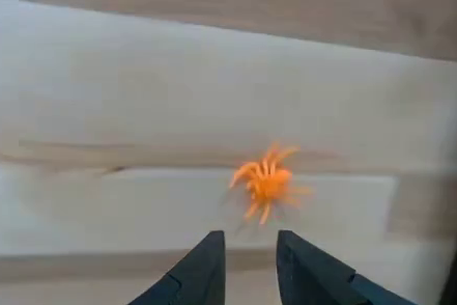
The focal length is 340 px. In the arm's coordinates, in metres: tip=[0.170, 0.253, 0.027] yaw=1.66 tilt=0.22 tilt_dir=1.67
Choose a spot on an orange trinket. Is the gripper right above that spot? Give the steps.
Orange trinket: at (266, 184)
Spot straight below the gripper: (227, 198)
Error right in the picture ~ 0.017 m
Error up in the picture ~ 0.004 m
Picture right, in the arm's axes = (cos(yaw), sin(yaw)) = (cos(1.66), sin(1.66)) = (-0.089, 0.996)
Picture up, in the arm's axes = (-sin(yaw), cos(yaw)) = (-0.996, -0.089)
Move = error right * picture right + error up * picture up = 0.017 * (-0.089, 0.996) + 0.004 * (-0.996, -0.089) = (-0.005, 0.017) m
Goal = tip + move = (0.170, 0.253) + (-0.005, 0.017) = (0.165, 0.270) m
Length of the move = sqrt((-0.005)**2 + 0.017**2) = 0.018 m
Lined up (within 0.02 m)? 0.018 < 0.02, so yes
